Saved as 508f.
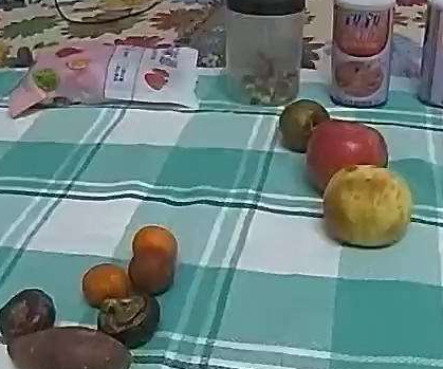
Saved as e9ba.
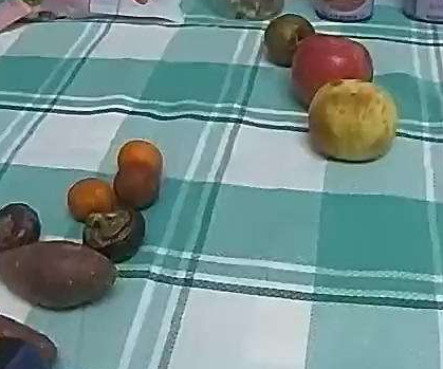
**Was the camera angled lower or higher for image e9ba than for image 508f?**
Lower.

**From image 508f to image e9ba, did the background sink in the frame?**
No.

